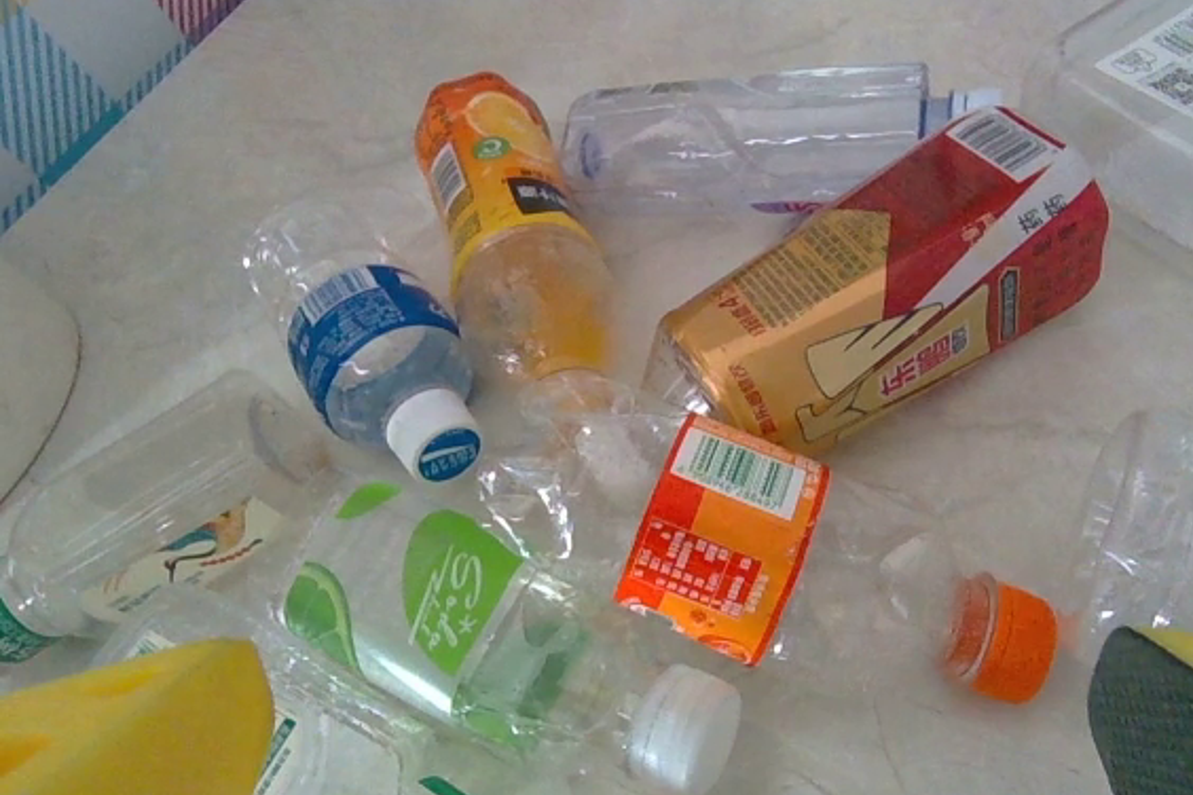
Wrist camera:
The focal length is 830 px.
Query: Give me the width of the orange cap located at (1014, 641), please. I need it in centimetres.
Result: 2.6 cm
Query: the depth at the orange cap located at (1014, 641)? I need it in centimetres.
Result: 21.4 cm
